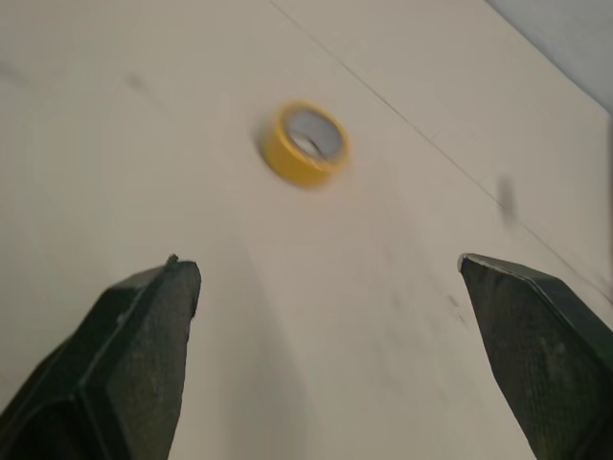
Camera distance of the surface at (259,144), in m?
Approximately 0.212 m.
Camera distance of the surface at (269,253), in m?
Approximately 0.180 m.
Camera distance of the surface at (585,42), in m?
Approximately 0.515 m.
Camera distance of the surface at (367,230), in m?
Approximately 0.217 m.
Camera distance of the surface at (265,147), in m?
Approximately 0.208 m.
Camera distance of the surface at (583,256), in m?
Approximately 0.317 m.
